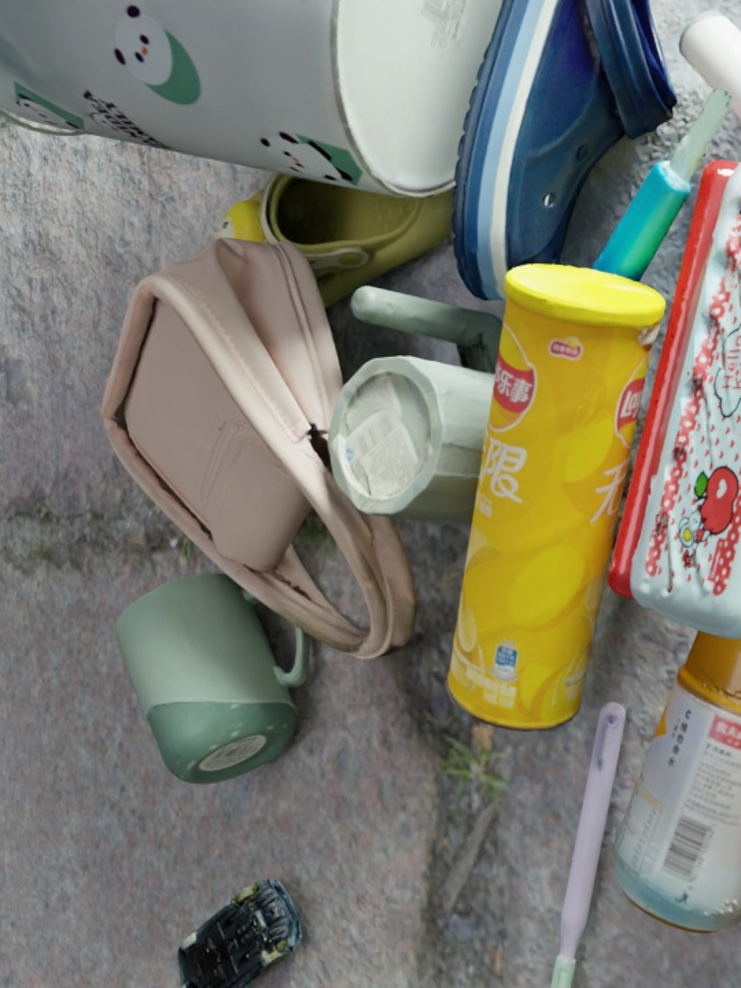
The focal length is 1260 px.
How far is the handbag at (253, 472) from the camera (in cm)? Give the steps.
Edge pixels: (216, 239), (356, 658)
Actual size across the line of sight ~ 25.0 cm
Apparent size = sqrt((356 - 216)**2 + (658 - 239)**2) = 442 px
Depth = focal length * actual size / apparent size = 1260 * 25.0 / 442 = 71.3 cm
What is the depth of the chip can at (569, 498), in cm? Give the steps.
Edge pixels: (587, 268), (522, 730)
Actual size across the line of sight ~ 22.0 cm
Apparent size = sqrt((587 - 522)**2 + (730 - 268)**2) = 467 px
Depth = focal length * actual size / apparent size = 1260 * 22.0 / 467 = 59.4 cm
